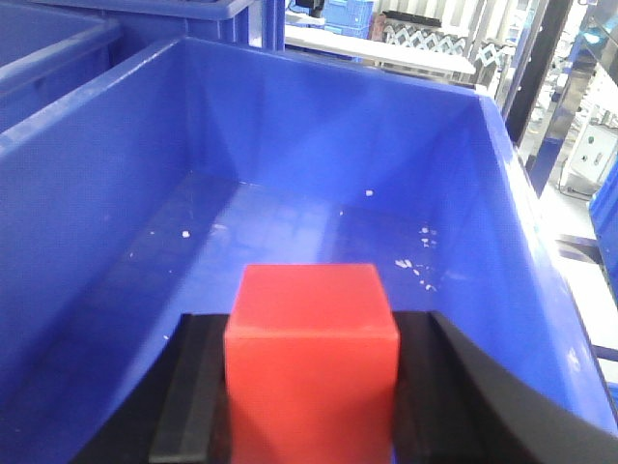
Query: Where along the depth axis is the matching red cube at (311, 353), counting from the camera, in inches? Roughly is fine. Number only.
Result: 4
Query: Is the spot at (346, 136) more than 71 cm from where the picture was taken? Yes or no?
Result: No.
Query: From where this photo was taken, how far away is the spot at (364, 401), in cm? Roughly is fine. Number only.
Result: 10
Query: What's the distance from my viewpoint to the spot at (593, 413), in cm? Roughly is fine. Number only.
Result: 20
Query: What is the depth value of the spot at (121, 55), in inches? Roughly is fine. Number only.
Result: 22
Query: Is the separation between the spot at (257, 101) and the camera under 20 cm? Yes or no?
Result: No.
